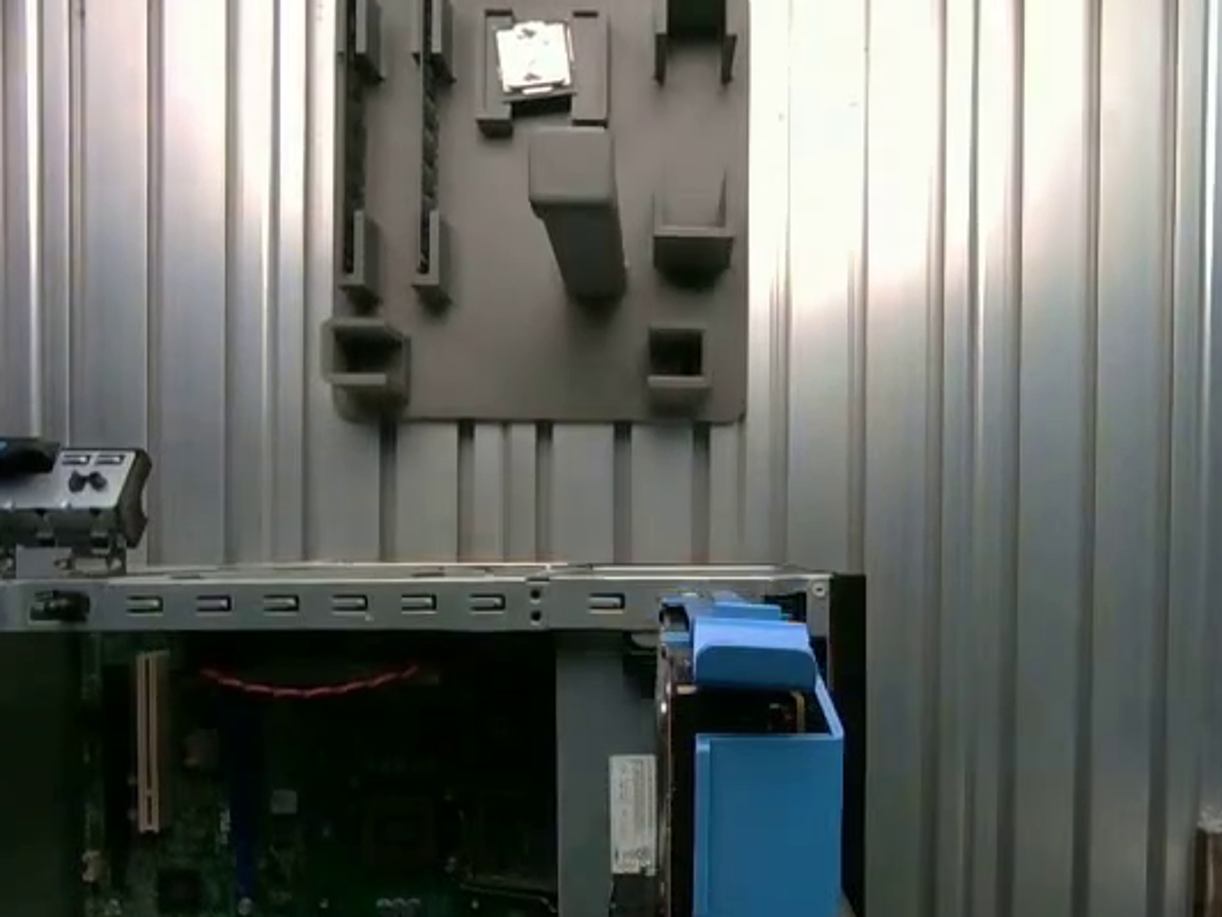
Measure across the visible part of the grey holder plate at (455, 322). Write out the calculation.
Actual size ~ 19.9 cm
Edge pixels: (339, 208), (746, 212)
Size in pixels = sqrt((746 - 339)**2 + (212 - 208)**2) = 407 px
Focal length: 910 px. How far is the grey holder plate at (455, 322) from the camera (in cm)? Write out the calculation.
Depth = focal length * actual size / size in pixels = 910 * 19.9 / 407 = 44.5 cm
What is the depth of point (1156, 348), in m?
0.47
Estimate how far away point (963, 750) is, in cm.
46.6
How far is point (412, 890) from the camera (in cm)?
44.4
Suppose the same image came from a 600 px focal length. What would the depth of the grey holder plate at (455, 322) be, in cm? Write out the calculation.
Depth = focal length * actual size / size in pixels = 600 * 19.9 / 407 = 29.3 cm
